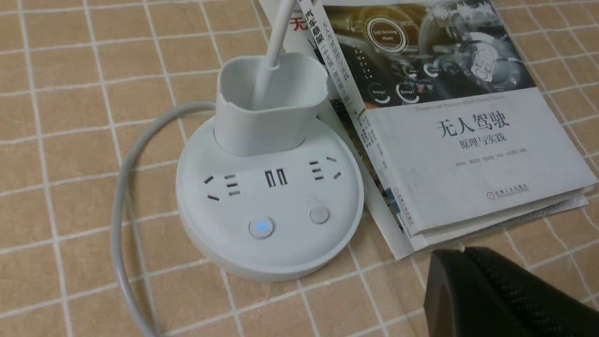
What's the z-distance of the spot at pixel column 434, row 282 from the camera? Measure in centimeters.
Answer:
about 11.2 cm
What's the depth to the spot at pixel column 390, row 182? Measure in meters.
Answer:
about 0.328 m
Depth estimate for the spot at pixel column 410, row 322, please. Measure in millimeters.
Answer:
about 308 mm
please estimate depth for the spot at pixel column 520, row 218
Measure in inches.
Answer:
about 14.7 in
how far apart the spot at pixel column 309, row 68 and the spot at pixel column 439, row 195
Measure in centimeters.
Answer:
about 13.7 cm
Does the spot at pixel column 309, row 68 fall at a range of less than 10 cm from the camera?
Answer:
no
